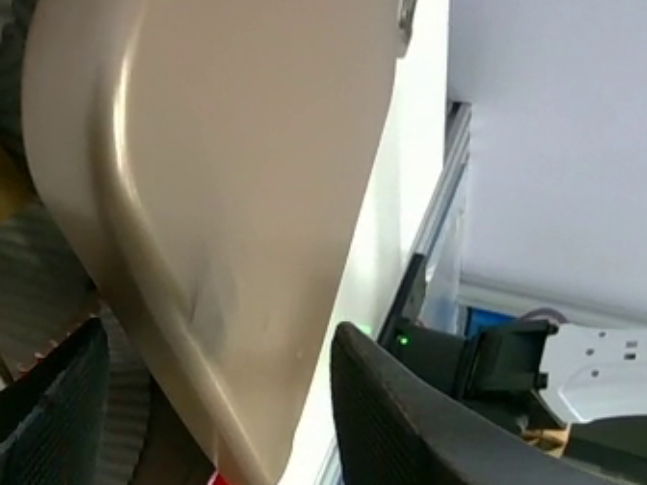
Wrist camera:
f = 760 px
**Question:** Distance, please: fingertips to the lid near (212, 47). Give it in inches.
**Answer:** Approx. 2.2in.

